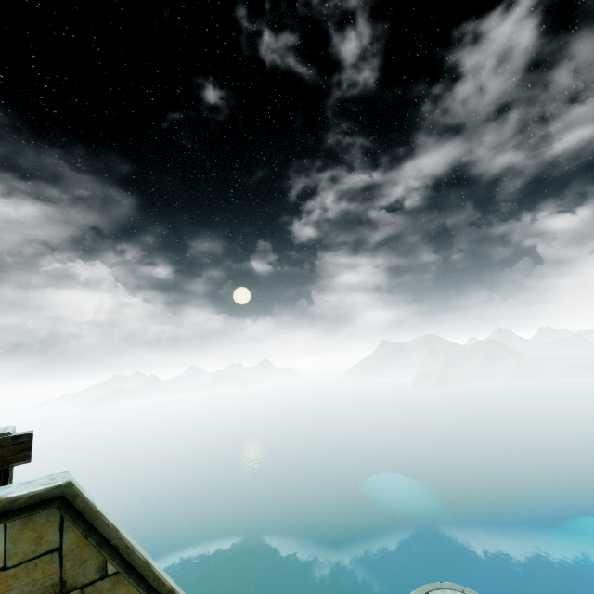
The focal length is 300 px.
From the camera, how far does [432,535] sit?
225 feet

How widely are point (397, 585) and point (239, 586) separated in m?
32.7

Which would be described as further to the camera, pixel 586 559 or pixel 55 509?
pixel 586 559

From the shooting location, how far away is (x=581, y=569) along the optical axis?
51.7m

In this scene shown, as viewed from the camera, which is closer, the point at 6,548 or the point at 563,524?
the point at 6,548

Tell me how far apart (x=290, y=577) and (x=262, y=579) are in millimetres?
6729

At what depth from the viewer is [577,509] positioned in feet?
231

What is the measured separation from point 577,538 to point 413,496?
32720 mm

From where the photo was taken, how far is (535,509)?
2948 inches

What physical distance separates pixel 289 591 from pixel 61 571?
77.6 meters

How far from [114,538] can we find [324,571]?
83.3 metres

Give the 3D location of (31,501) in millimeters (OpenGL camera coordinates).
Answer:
(-3875, -2982, -4328)

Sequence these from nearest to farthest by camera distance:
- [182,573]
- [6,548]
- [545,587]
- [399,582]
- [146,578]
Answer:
[6,548] → [146,578] → [545,587] → [399,582] → [182,573]

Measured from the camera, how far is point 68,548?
14.9 ft

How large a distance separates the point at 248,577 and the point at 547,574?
5781 centimetres

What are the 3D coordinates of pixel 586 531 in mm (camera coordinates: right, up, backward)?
(56703, -45963, -58250)

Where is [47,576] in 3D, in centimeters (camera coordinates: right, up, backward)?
(-363, -408, -433)

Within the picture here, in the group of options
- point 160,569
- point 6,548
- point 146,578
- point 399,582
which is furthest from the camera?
point 399,582

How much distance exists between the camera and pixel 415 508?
75.3 meters

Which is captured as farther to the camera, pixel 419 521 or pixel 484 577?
pixel 419 521

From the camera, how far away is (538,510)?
74.2 metres

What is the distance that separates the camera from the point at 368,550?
70375 mm

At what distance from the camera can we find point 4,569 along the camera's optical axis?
4.09 metres
